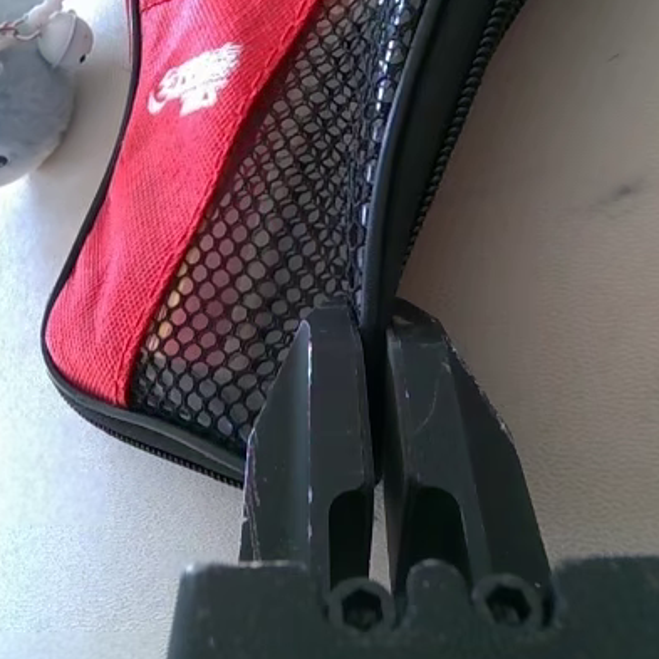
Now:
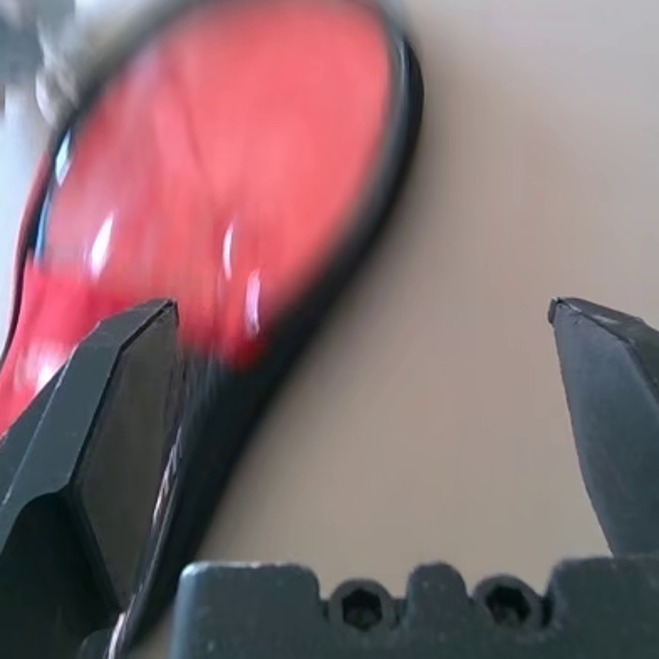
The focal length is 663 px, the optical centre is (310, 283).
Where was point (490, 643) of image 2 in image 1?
on the gripper
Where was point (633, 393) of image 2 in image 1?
on the gripper
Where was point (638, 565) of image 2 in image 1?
on the gripper
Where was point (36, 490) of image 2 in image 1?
on the gripper
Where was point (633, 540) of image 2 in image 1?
on the gripper
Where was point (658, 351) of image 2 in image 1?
on the gripper
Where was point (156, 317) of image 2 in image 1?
on the gripper
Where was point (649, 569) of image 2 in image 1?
on the gripper
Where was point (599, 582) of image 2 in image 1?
on the gripper
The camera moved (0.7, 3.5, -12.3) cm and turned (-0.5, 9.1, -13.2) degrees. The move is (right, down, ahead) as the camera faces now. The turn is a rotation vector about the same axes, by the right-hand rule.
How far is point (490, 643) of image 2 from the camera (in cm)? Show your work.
Match in image 1: it moves with the camera, so can't triangulate
Depth ≈ 5.5 cm
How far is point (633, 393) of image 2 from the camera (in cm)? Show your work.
Match in image 1: it moves with the camera, so can't triangulate
Depth ≈ 9.3 cm
